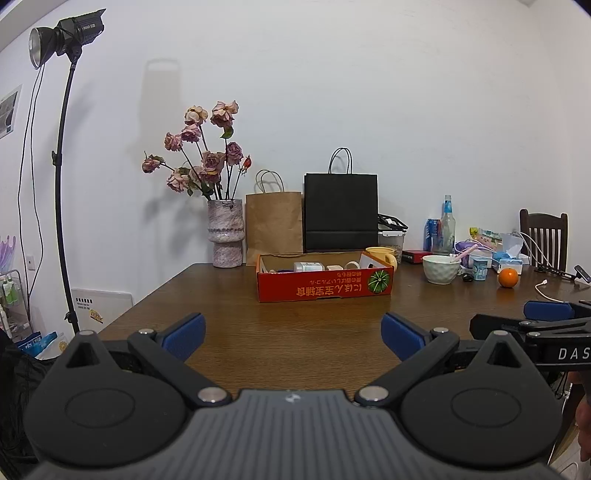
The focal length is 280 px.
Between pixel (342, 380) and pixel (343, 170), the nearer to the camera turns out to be pixel (342, 380).
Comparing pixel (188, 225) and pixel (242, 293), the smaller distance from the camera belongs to pixel (242, 293).
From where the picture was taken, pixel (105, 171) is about 1005 millimetres away.
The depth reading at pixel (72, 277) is 1078 millimetres.
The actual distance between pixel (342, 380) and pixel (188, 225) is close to 911 millimetres.
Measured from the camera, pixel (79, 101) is 939 millimetres away.
